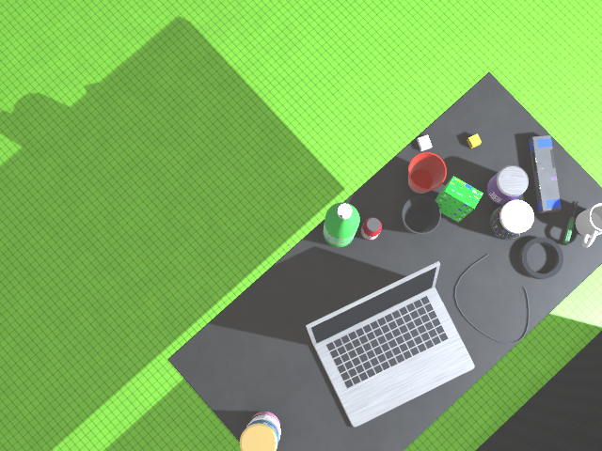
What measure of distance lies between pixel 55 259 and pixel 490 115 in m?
1.588

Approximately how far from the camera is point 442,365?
200.6cm

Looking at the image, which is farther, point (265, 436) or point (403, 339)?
point (403, 339)

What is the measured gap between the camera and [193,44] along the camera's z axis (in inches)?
120.16

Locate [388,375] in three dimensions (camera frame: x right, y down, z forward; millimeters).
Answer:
(202, 348, 2003)

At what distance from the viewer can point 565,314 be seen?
9.537ft

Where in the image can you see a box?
(545, 174)

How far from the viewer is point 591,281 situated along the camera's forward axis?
2923 millimetres

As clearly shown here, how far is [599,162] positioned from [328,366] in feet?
4.866

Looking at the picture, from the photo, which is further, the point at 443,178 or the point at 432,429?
the point at 432,429

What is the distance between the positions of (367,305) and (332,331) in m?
0.121

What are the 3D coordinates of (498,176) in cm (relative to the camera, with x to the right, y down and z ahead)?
(45.1, -11.3, 197.5)

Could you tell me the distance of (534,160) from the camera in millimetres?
2063

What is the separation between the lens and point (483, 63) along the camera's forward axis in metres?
3.039

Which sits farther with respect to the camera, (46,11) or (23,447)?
(46,11)

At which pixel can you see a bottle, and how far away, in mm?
(371, 228), 1952 mm

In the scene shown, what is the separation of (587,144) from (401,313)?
1.326 metres

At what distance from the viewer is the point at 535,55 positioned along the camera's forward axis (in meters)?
3.043

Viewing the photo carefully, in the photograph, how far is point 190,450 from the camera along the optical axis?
9.325 feet
